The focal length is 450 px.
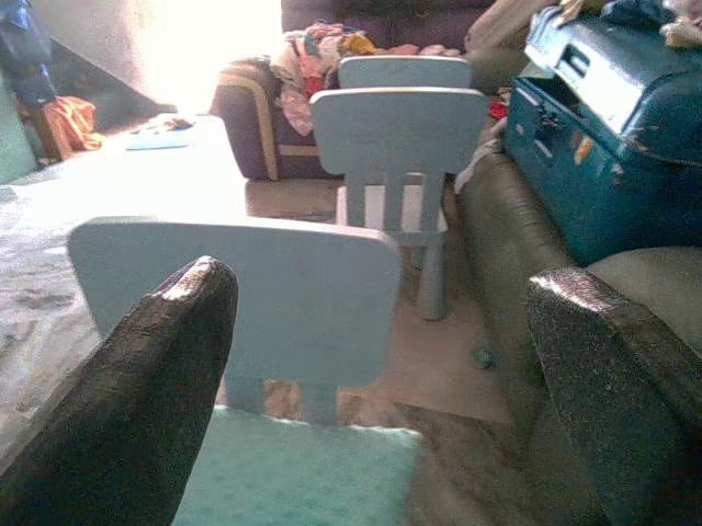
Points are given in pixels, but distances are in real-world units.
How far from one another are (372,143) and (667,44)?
1.739 feet

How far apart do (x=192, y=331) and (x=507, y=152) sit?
3.757 ft

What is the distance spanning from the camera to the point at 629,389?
67 millimetres

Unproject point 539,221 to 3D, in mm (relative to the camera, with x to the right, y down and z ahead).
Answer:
(359, -53, 840)

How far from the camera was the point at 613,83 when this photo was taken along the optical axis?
649mm

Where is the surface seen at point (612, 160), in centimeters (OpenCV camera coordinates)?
(36.5, -12.3, 61.5)

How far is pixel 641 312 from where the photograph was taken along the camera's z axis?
0.073m

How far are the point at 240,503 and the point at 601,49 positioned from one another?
2.688ft

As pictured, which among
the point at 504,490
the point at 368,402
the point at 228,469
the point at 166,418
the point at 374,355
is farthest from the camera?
the point at 368,402

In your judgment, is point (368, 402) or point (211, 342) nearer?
point (211, 342)

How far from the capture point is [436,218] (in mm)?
1117

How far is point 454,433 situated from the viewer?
97.0 cm

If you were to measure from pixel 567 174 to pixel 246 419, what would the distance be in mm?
636

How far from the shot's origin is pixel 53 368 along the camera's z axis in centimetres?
114.8

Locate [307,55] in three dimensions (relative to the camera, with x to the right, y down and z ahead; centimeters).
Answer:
(-17.9, -82.4, 188.5)

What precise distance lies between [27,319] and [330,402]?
3.979ft

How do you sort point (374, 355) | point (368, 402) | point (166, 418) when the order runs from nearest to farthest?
point (166, 418)
point (374, 355)
point (368, 402)

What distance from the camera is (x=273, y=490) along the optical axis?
41.5cm

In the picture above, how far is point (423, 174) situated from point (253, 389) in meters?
0.667

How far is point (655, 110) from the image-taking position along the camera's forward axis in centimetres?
55.6

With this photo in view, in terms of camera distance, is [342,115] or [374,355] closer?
[374,355]

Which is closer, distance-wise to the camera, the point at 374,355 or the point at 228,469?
the point at 228,469

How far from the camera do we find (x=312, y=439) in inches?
18.46
